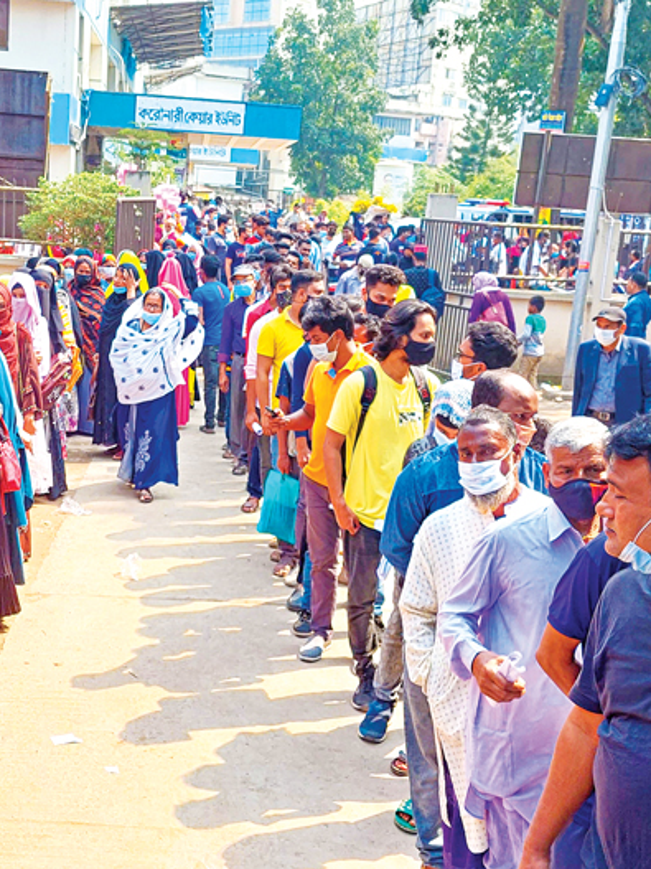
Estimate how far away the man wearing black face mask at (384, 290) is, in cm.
811.7
